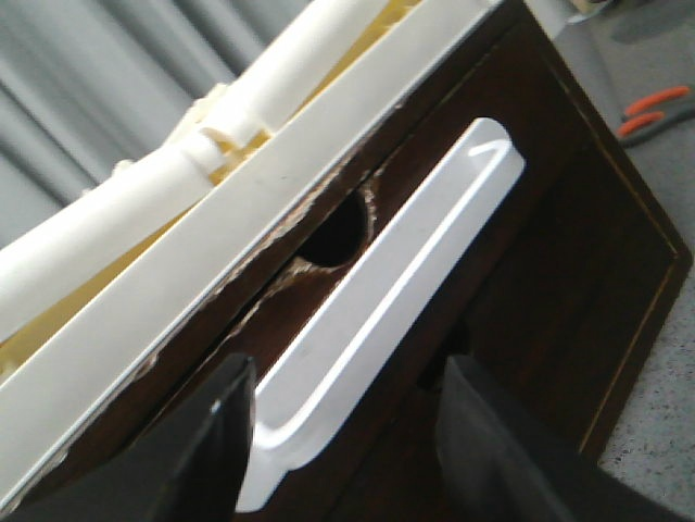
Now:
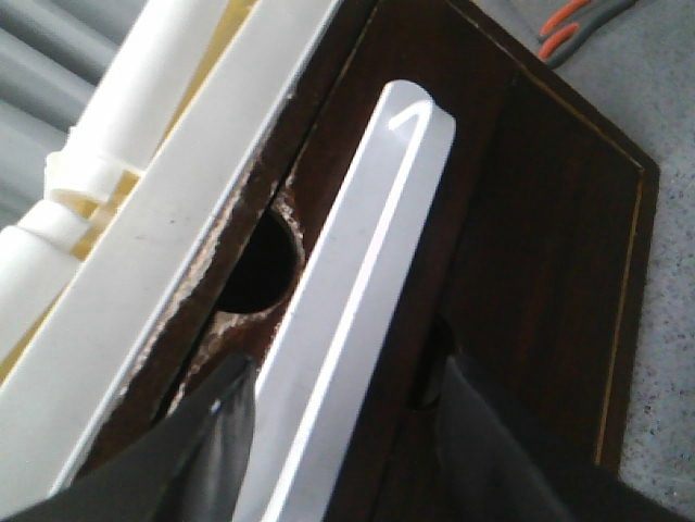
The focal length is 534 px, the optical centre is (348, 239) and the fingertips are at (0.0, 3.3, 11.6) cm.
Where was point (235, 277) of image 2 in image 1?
[316, 235]
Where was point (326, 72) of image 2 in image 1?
[432, 95]
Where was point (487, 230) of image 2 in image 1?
[523, 263]
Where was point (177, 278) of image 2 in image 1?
[276, 221]
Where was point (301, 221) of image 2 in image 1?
[378, 207]
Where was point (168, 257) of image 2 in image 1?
[274, 203]
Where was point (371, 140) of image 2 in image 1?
[451, 160]
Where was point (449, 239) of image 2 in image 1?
[489, 260]
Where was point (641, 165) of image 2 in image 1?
[676, 252]
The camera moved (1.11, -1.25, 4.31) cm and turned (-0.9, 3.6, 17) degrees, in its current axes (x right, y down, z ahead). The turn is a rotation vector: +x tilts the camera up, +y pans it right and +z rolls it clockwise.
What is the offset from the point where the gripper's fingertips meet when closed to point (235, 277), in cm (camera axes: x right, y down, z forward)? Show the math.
Match in image 1: (316, 235)
Lens distortion: small
With the camera's turn undone = (316, 235) rotated by (0.9, -3.6, -17) degrees = (282, 241)
Shift in x = 282 - 235 = 47 px
Pixels from centre = 282 - 348 = -66 px
Depth = (focal length * move right - pixels from centre * move ahead) / shift = (534 * 1.11 - (-66) * 4.31) / 47 = (592.74 - (-284.46)) / 47 = 877.2 / 47 = 18.7 cm
Right of the camera = (x - centre x) * depth / focal length = (235 - 348) * 18.7 / 534 = -4.0 cm
Down from the camera = (y - centre y) * depth / focal length = (277 - 239) * 18.7 / 534 = 1.3 cm
From the fingertips = (right, down, depth) - fingertips = (-4.0, 1.3, 18.7) - (0.0, 3.3, 11.6) = (-4.0, -2.0, 7.1) cm
If I closed now, would that point be between the fingertips? no
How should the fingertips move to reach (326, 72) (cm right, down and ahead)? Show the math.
Match in image 1: (432, 95)
Lens distortion: small
With the camera's turn undone = (432, 95) rotated by (0.9, -3.6, -17) degrees = (352, 74)
Shift in x = 352 - 326 = 26 px
Pixels from centre = 352 - 348 = 4 px
Depth = (focal length * move right - pixels from centre * move ahead) / shift = (534 * 1.11 - 4 * 4.31) / 26 = (592.74 - 17.24) / 26 = 575.5 / 26 = 22.1 cm
Right of the camera = (x - centre x) * depth / focal length = (326 - 348) * 22.1 / 534 = -0.9 cm
Down from the camera = (y - centre y) * depth / focal length = (72 - 239) * 22.1 / 534 = -6.9 cm
From the fingertips = (right, down, depth) - fingertips = (-0.9, -6.9, 22.1) - (0.0, 3.3, 11.6) = (-0.9, -10.2, 10.5) cm
If I closed now, would that point be between the fingertips? no
